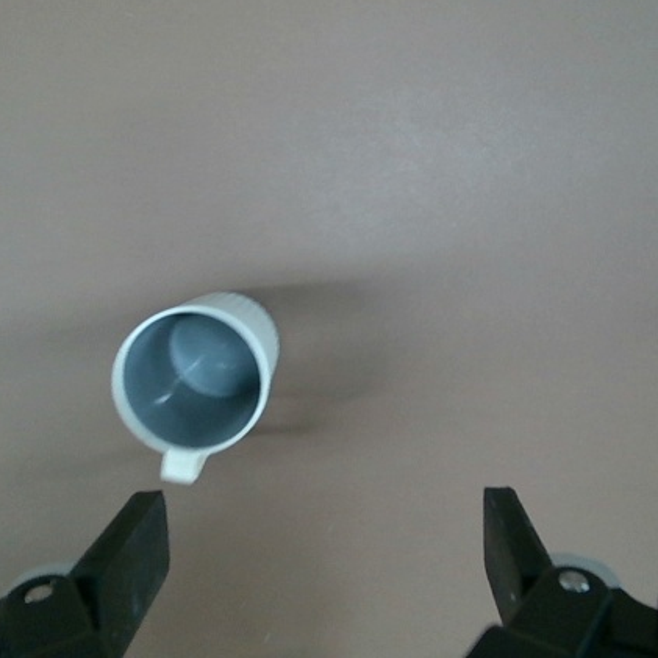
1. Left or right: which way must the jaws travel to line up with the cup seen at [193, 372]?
left
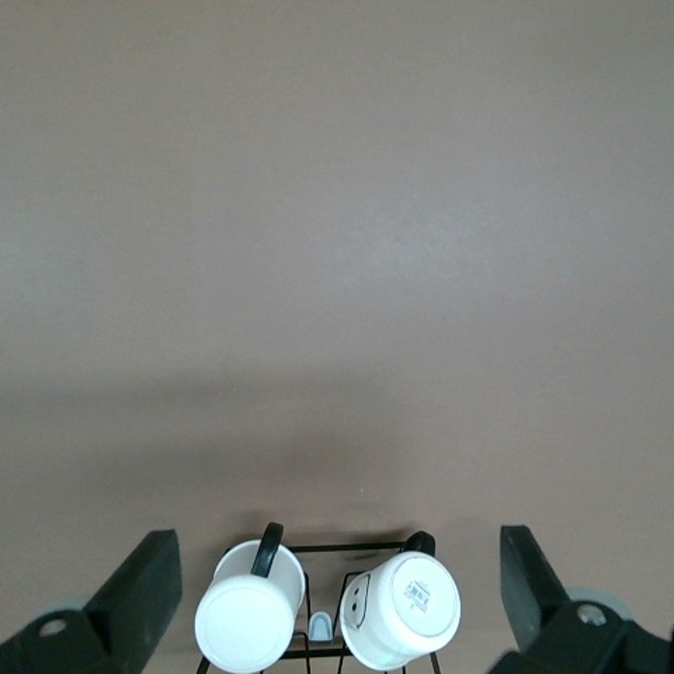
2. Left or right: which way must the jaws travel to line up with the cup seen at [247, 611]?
left
